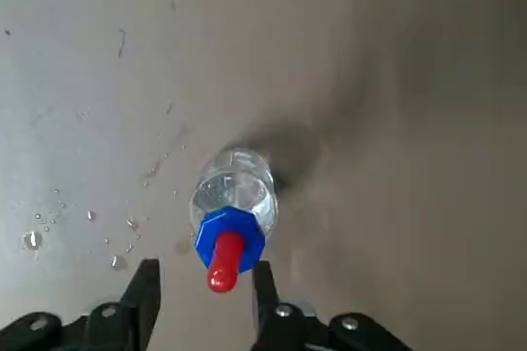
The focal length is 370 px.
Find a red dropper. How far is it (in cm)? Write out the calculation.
Position in the image: (229, 247)
Edges: (212, 259), (239, 265)
Apparent size = √((239 − 212)² + (265 − 259)²) = 28 px
Real size ≈ 1.3 cm
Depth = focal length × real size / apparent size = 370 × 1.3 / 28 = 17.2 cm
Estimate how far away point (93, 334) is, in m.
0.096
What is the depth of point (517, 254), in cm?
30.1
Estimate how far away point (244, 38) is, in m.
0.269
